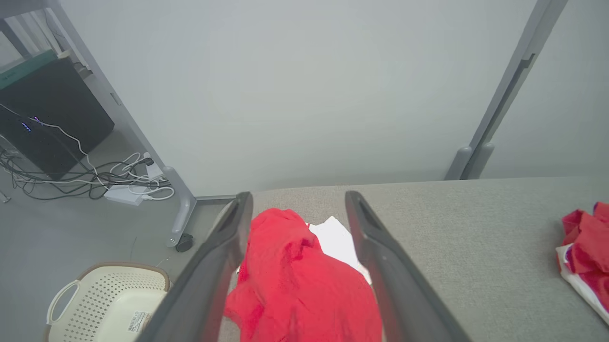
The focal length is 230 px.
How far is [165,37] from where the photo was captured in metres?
0.506

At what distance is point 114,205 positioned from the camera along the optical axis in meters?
1.046

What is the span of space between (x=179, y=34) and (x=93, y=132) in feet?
4.376

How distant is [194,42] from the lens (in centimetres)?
51.4

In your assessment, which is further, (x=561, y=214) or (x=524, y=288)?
(x=561, y=214)

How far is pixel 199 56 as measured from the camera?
21.02 inches

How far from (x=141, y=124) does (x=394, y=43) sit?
698mm

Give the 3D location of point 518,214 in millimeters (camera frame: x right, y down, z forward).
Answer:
(365, 83, 383)

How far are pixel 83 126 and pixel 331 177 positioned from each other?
4.902ft

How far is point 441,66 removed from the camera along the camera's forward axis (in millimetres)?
544

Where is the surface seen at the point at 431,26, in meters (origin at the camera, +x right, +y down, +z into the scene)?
(0.271, -0.292, 0.485)

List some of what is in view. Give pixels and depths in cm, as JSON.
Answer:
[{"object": "cream perforated basket", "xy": [105, 304], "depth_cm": 66.2}, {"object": "crumpled garment", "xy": [299, 280], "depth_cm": 26.7}, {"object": "black box", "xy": [48, 119], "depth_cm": 113.9}]

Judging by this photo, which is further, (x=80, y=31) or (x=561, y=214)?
(x=80, y=31)

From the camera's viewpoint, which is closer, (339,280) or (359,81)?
(339,280)

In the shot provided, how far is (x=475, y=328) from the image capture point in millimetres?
271

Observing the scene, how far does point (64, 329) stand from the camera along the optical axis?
53.6 centimetres

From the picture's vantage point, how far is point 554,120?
25.40 inches

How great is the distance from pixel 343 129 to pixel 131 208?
97.9cm
